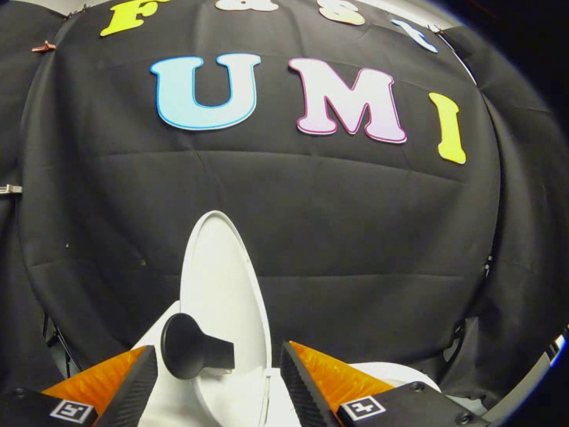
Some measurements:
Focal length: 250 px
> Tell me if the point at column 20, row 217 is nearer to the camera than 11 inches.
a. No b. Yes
a
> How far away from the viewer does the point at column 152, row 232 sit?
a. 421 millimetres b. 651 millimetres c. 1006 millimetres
b
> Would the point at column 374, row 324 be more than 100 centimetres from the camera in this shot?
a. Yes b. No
b
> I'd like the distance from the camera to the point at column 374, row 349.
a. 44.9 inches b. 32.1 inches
b
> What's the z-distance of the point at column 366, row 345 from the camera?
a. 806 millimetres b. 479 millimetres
a
